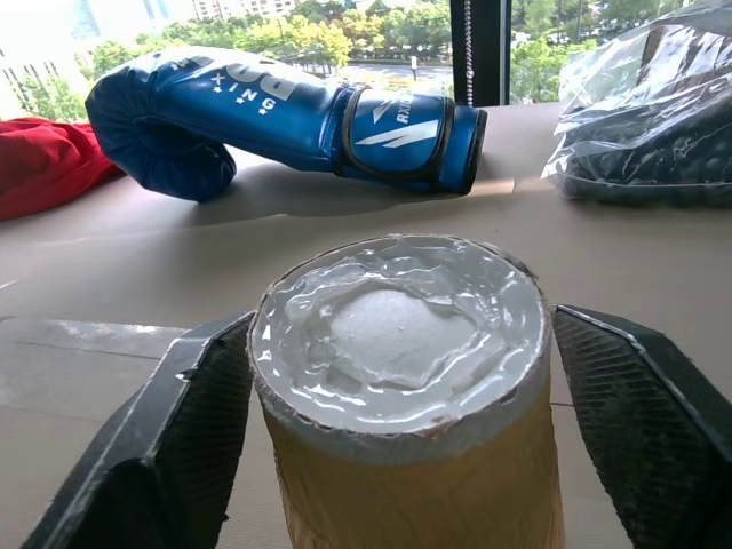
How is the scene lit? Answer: Bright daylight comes in through the window at the back.
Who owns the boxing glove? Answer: Can't tell from the photo.
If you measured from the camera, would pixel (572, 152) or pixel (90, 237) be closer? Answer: pixel (572, 152)
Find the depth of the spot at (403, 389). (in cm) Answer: approx. 6.9 centimeters
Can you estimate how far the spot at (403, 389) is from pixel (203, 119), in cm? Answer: approx. 26.7 centimeters
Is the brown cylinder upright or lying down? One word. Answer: Upright
